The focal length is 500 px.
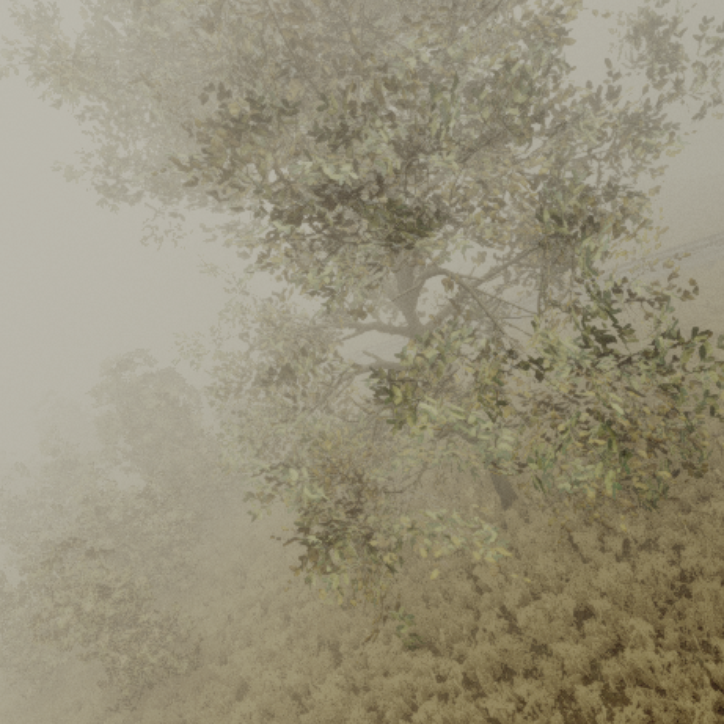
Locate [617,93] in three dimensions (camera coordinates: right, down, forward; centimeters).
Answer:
(532, -565, 1034)

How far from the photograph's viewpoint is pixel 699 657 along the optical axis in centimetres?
837

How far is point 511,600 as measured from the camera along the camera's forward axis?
10.7 metres

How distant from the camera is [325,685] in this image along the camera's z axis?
1036 cm

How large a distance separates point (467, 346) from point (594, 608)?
19.9m

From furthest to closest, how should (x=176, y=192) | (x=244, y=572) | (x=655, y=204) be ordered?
(x=655, y=204)
(x=244, y=572)
(x=176, y=192)

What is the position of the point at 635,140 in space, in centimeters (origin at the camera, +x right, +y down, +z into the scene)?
(494, -407, 910)

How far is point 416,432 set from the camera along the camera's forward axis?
6.39 metres

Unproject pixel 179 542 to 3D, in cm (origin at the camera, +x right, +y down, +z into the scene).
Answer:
(-575, 555, 1597)

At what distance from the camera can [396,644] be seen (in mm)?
10815

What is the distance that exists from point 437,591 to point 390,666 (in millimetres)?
2127

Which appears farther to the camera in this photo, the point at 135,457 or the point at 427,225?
the point at 135,457

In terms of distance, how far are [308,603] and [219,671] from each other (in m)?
2.40

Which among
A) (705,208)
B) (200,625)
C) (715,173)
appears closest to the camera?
(200,625)

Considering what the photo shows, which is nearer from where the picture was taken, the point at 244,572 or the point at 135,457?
the point at 244,572

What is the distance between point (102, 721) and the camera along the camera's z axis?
41.1 ft

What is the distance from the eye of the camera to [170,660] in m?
11.8

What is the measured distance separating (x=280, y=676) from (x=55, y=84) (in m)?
12.3

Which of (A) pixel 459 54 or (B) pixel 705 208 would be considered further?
(B) pixel 705 208

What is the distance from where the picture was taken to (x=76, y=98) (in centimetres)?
800

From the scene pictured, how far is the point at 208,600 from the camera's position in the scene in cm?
1568

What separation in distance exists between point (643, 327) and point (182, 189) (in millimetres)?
18304

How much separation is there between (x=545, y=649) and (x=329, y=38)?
37.4 feet
